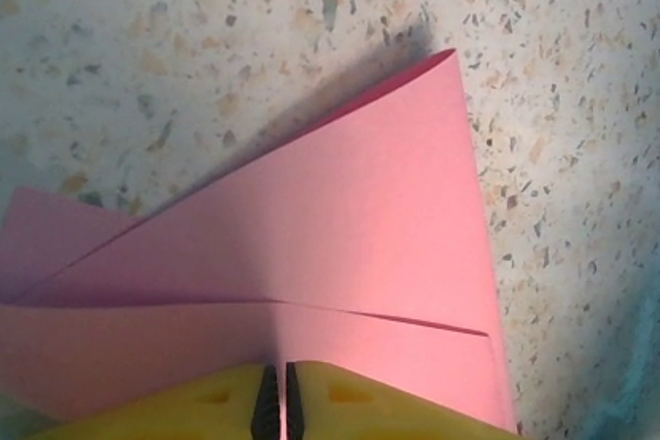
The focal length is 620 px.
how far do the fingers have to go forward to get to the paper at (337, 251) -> 0.4 in
